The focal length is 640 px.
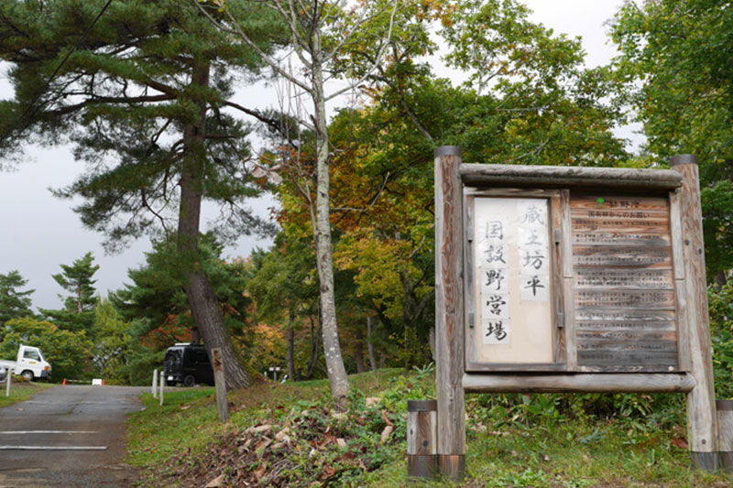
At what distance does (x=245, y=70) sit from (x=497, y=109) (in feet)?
22.2

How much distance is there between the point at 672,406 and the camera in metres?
6.00

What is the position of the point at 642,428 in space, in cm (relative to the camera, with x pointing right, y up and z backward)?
(247, -165, -568)

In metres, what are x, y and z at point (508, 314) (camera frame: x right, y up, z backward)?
(1.11, -0.55, -4.95)

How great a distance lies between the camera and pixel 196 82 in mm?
15453

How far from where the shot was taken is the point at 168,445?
10.7 metres

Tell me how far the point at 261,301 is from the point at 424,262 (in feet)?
44.1

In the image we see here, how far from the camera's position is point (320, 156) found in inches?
372

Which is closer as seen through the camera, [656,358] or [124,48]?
[656,358]

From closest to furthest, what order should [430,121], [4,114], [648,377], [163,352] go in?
1. [648,377]
2. [4,114]
3. [430,121]
4. [163,352]

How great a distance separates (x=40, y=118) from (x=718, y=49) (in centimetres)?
1487

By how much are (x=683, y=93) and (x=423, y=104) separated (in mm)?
6146

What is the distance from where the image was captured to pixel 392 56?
666 inches

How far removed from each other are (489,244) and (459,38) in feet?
47.1

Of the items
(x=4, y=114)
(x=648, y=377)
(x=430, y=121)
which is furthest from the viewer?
(x=430, y=121)

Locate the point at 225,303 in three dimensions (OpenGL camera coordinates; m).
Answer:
(-7.12, -3.02, -32.25)

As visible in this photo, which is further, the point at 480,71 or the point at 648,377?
the point at 480,71

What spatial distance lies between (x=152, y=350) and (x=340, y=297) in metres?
19.1

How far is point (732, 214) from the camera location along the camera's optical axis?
17.5m

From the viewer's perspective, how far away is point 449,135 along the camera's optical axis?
1554 centimetres

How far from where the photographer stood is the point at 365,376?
17.6 meters

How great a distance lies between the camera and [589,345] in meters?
4.97

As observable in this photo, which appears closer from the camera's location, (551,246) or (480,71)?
(551,246)
